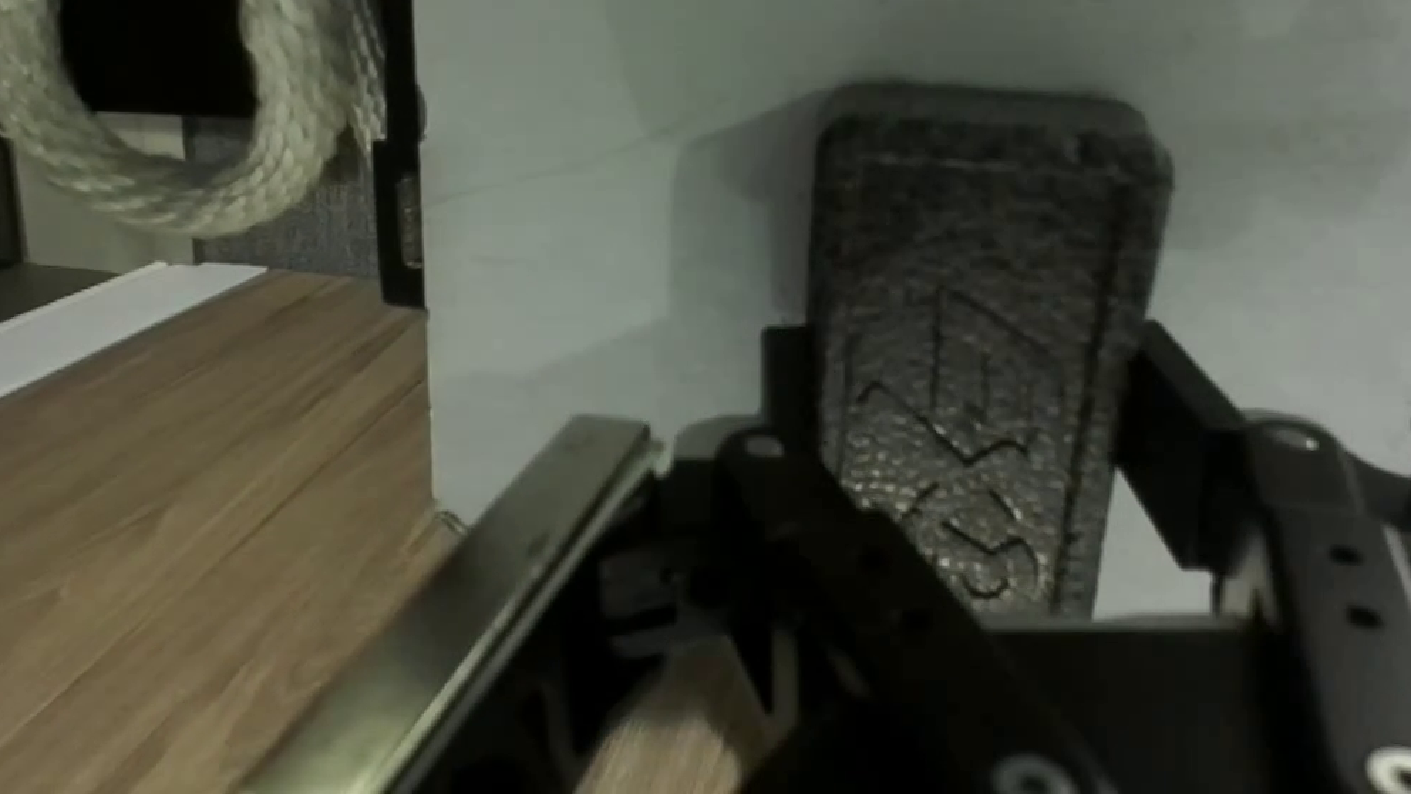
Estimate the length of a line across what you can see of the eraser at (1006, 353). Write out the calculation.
True span ~ 4.8 cm
Opposite edges: (811, 339), (1128, 362)
Span in pixels = sqrt((1128 - 811)**2 + (362 - 339)**2) = 318 px
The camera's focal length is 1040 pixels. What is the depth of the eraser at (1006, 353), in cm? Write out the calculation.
Depth = focal length * true span / span in pixels = 1040 * 4.8 / 318 = 15.7 cm
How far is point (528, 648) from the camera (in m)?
0.089
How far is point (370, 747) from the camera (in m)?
0.078
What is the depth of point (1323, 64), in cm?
16.2
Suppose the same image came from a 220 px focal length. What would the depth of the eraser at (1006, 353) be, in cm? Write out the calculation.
Depth = focal length * true span / span in pixels = 220 * 4.8 / 318 = 3.3 cm
